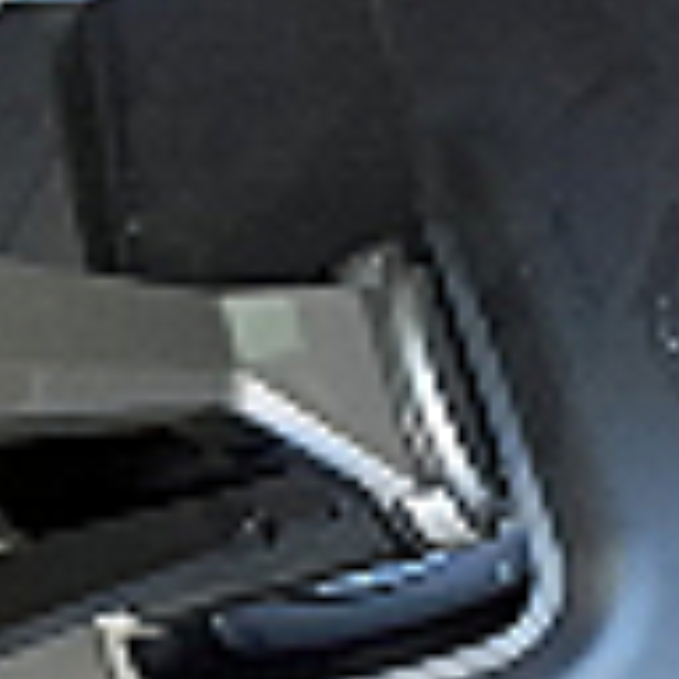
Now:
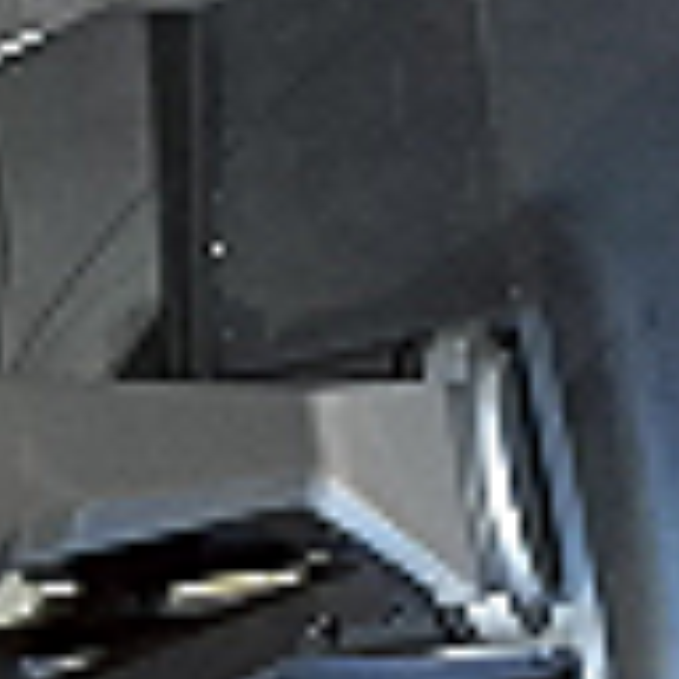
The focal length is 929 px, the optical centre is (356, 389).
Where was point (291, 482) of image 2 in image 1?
[208, 382]
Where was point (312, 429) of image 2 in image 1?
[227, 331]
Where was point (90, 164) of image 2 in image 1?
out of view
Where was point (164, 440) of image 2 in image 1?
[56, 313]
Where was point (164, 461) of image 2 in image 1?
[58, 333]
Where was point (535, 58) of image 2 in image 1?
out of view
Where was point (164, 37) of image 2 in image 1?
[59, 24]
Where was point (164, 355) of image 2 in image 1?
hidden
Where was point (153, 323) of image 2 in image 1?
hidden
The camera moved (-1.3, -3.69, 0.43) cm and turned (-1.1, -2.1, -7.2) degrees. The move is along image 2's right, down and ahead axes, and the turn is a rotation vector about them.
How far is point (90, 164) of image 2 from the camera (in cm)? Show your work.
In image 1: out of view, so can't triangulate
Depth ≈ 51.8 cm
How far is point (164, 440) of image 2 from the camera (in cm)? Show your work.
In image 1: (56, 313)
Lens distortion: small
Corrected for the turn = (56, 313) rotated by (1.1, 2.1, 7.2) degrees = (105, 261)
Disparity in y = 261 - 440 = -179 px
Pixels from centre = 261 - 389 = -128 px
Depth = (focal length × move down - pixels from centre × move ahead) / disparity = (929 × (-3.69) - (-128) × 0.43) / (-179) = (-3428.01 - (-55.04)) / (-179) = -3372.97 / (-179) = 18.8 cm
